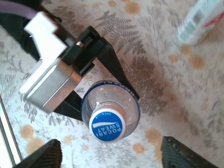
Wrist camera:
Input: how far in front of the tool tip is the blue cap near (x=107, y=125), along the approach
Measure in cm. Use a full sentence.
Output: The axial distance from the jaws to the blue cap near (x=107, y=125) is 3.0 centimeters.
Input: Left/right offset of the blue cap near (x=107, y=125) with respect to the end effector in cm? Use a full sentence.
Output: The TCP must translate sideways to align with the blue cap near (x=107, y=125), by 0.3 centimeters to the left.
